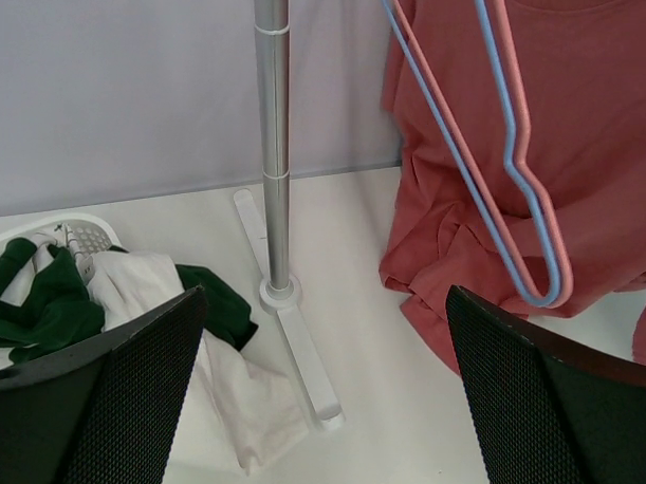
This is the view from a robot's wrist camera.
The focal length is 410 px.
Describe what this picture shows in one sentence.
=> Two dark gripper fingers reach over a white surface with a metal pole on a flat base, a white basket with green and white cloth on the left, and red fabric with a pink and blue looped frame on the right.
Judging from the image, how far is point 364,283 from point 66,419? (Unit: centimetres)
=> 51.9 centimeters
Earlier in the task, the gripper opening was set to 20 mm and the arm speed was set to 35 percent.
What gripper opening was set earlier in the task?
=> The gripper opening was set to 20 mm.
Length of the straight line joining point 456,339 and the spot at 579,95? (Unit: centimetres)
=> 44.4 centimeters
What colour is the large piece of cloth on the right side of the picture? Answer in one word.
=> Red
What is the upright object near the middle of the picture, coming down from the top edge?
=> A silver metal pole
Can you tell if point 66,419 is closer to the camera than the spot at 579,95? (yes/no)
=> yes
